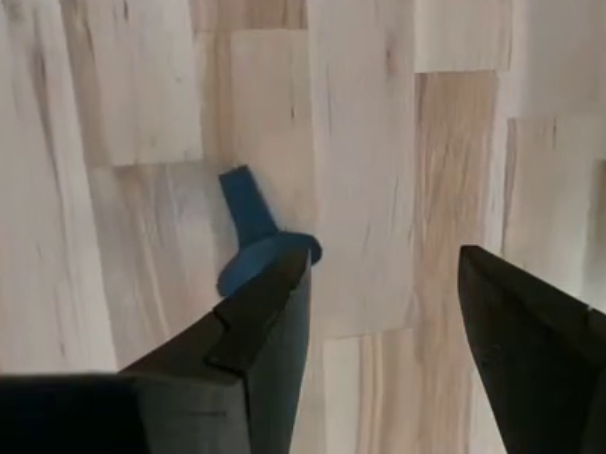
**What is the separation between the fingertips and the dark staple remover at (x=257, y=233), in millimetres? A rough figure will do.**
81 millimetres.

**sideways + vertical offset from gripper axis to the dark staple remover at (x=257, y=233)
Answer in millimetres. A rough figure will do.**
Left by 42 millimetres, then down by 25 millimetres.

